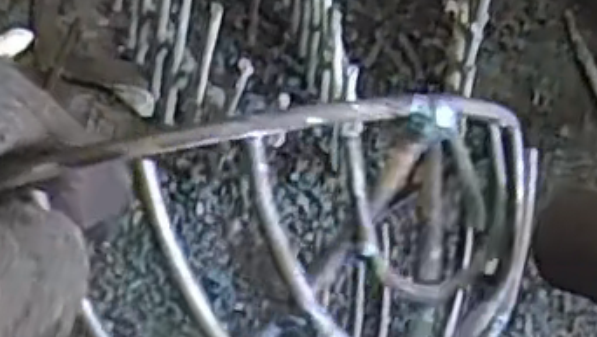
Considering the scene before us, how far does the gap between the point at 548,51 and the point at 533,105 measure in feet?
0.115

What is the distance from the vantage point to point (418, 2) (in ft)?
1.865

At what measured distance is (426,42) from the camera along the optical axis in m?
0.555

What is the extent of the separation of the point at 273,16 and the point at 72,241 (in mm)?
350

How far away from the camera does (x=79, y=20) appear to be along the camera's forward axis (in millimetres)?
546

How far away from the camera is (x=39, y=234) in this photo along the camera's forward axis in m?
0.216

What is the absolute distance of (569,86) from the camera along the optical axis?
55.3 cm

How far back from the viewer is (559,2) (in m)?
0.583

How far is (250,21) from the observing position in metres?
0.553

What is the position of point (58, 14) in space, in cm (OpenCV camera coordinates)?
(-12.3, -7.9, 54.5)

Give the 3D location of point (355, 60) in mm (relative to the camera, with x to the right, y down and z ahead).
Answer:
(29, -56, 550)

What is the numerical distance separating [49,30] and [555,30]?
0.265m

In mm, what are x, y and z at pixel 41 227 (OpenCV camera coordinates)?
(-53, 12, 217)

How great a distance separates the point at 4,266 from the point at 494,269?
0.487 feet

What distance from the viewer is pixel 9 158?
9.48 inches

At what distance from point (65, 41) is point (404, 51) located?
17.3 cm

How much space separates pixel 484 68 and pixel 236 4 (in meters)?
0.134

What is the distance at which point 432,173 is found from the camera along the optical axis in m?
0.272
